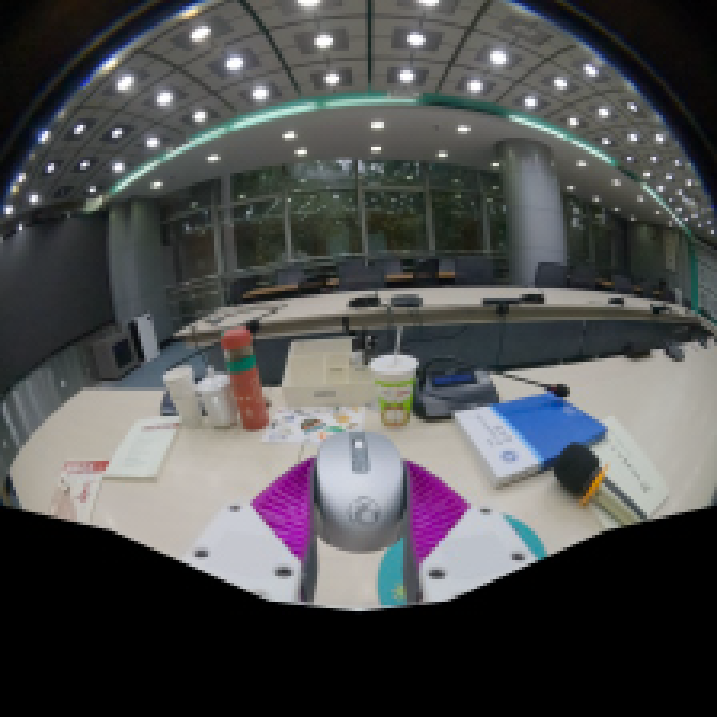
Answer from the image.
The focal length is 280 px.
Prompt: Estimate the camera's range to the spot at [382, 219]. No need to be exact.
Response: 480 centimeters from the camera.

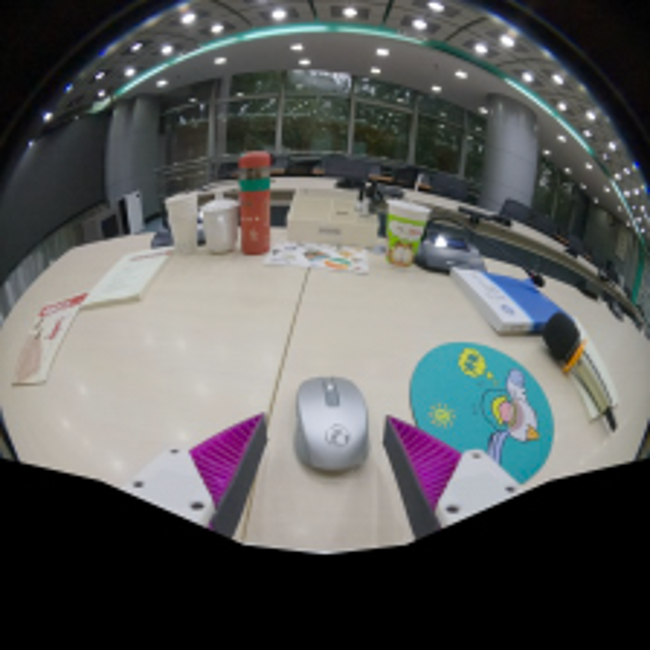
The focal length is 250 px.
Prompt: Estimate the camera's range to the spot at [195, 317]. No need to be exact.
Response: 34 centimeters from the camera.

